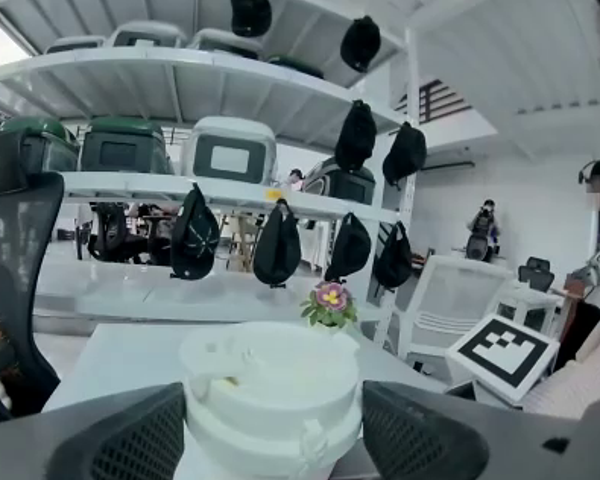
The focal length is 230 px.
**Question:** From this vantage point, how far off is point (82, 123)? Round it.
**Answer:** Estimated at 89 centimeters.

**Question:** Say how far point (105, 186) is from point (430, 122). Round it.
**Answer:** Best guess: 475 centimeters.

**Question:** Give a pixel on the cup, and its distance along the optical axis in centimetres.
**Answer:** (269, 430), 5 centimeters

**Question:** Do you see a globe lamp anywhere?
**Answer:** no

